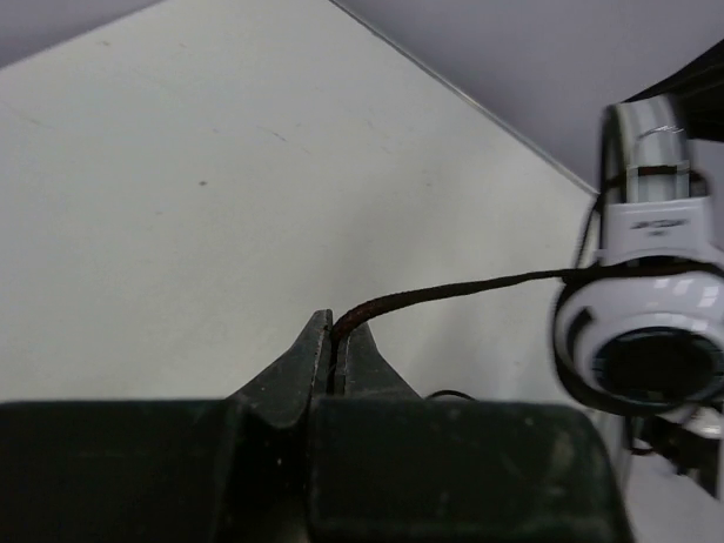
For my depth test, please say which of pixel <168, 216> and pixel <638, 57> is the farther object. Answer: Pixel <638, 57>, by depth.
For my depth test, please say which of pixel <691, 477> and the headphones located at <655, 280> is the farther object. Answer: Pixel <691, 477>, by depth.
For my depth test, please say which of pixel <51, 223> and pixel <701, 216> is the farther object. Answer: Pixel <51, 223>, by depth.
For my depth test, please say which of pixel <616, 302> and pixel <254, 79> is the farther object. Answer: Pixel <254, 79>, by depth.
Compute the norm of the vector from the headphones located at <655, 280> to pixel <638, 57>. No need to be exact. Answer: I'd say 512 mm.
